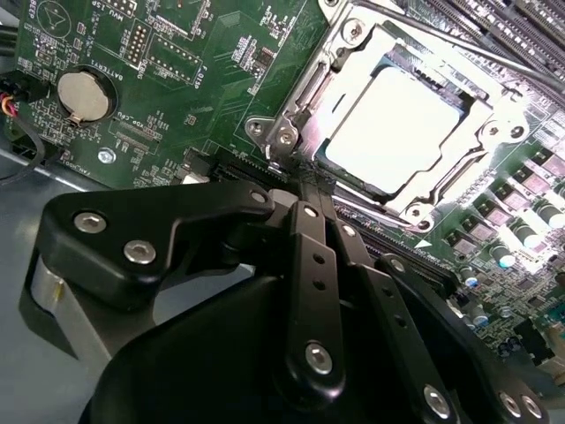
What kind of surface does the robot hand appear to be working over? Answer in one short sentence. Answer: It is working over a green computer circuit board.
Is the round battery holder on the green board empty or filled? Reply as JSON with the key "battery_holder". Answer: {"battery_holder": "filled"}
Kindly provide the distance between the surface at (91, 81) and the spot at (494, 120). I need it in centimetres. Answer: 16.0 centimetres
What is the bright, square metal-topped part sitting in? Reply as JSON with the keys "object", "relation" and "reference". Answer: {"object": "bright square metal-topped part", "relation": "in", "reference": "metal-framed socket"}
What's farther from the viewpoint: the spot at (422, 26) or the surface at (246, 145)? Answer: The surface at (246, 145)
